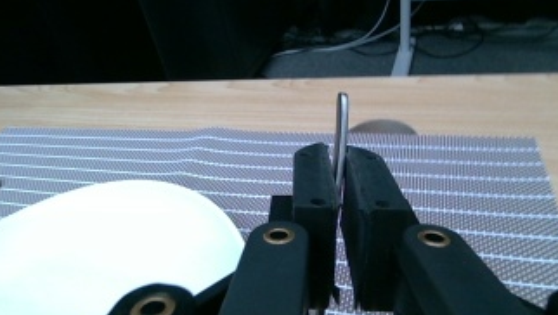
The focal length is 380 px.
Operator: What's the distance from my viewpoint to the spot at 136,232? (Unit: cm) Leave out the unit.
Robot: 21.6
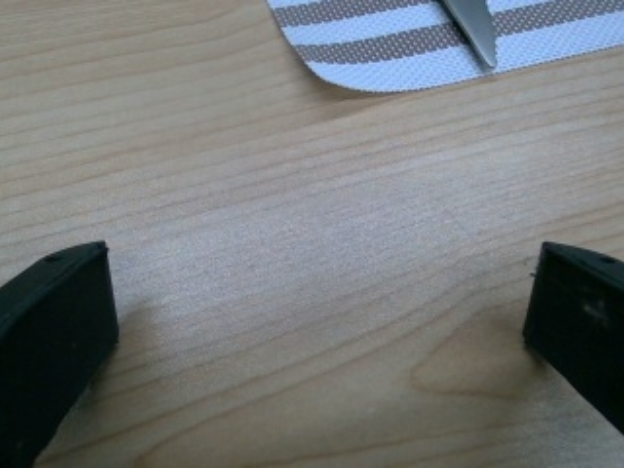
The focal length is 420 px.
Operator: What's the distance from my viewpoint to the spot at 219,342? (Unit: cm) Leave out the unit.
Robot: 9.6
